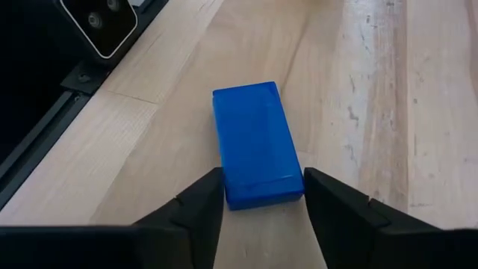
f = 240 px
Question: how far left right up down to get on the block near (258, 142)
Answer: 0.1 in left, 0.6 in up

Question: Find the distance between the block near (258, 142) and the camera.
Answer: 4.2 in

